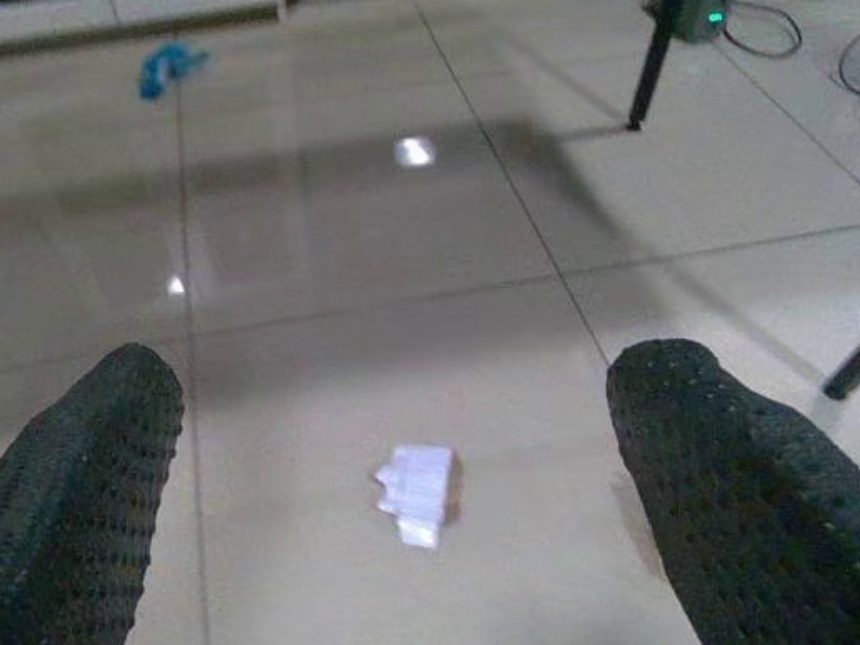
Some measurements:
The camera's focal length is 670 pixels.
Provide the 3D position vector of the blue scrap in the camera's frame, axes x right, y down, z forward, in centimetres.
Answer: (-35.2, -51.5, 132.0)
